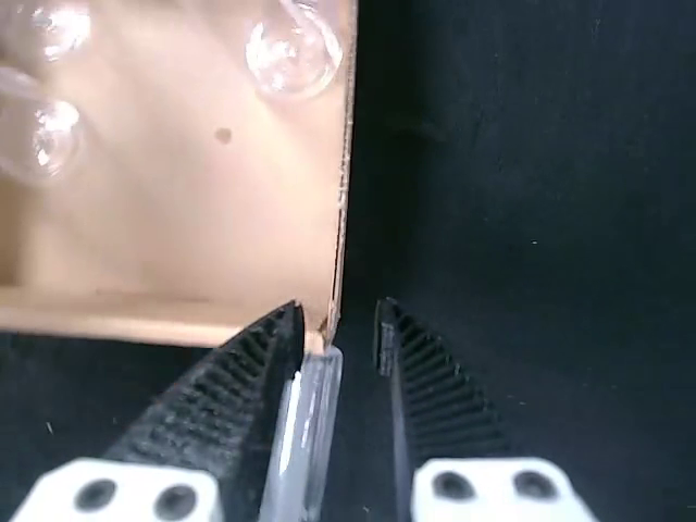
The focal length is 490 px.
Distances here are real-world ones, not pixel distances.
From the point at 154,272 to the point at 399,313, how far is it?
11.7 cm

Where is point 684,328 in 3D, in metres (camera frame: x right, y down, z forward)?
(0.126, 0.027, 0.182)

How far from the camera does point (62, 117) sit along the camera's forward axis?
20.3 cm

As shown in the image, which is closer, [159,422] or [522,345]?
[159,422]

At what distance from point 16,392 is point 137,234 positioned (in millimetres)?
85

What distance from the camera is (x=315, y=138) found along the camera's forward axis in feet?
0.636

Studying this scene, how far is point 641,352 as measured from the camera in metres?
0.184

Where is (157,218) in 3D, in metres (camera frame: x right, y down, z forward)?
(-0.074, -0.015, 0.200)

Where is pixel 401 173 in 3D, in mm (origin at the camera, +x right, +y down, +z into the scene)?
(24, -32, 192)

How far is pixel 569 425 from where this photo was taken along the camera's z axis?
18.7cm

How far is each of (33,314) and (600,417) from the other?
0.677 feet

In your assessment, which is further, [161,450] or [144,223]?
[144,223]

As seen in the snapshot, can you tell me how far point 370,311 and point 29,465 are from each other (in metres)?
0.158

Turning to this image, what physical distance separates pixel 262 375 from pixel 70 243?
141mm

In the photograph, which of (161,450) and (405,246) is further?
(405,246)

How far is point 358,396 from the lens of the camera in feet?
0.637

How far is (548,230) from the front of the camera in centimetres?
18.7

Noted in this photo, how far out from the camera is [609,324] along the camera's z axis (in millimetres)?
185

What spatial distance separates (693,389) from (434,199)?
0.389 feet

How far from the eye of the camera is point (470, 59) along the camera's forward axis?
189 mm

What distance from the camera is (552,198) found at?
0.186 m
